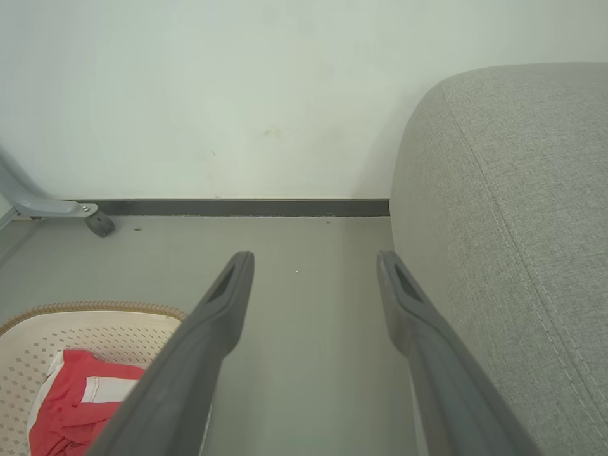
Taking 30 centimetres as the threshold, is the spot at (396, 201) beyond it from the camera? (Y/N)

Y

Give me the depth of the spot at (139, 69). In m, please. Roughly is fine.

It's roughly 0.55 metres from the lens.

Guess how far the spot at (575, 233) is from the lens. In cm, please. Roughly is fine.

It's roughly 17 centimetres from the lens.

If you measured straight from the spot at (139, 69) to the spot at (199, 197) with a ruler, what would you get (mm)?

Straight line: 272 millimetres.

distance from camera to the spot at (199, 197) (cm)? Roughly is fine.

Around 74 centimetres.

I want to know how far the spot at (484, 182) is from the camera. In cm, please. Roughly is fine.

The depth is 24 centimetres.

